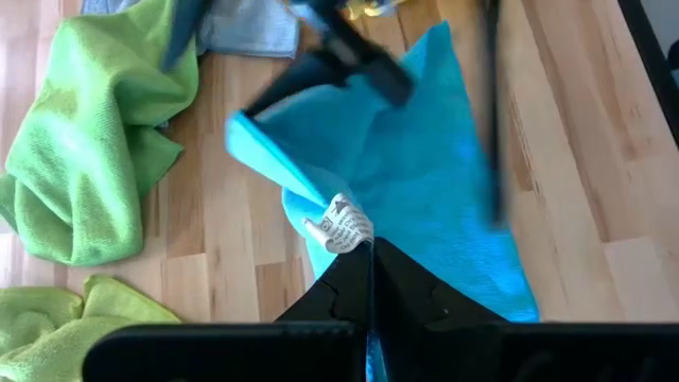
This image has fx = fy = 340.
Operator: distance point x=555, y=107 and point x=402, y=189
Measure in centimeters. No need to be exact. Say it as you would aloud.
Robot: seventeen centimetres
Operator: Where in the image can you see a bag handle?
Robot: no bag handle visible
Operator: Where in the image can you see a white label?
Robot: x=342, y=227
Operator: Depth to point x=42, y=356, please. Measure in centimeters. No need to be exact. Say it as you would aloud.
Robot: twenty-seven centimetres
